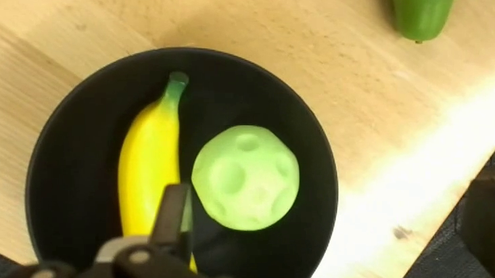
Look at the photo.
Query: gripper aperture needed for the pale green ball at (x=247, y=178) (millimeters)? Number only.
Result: 62
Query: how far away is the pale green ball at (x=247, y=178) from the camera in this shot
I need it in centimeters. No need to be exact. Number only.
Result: 28
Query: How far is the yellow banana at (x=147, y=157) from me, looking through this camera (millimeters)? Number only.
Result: 295
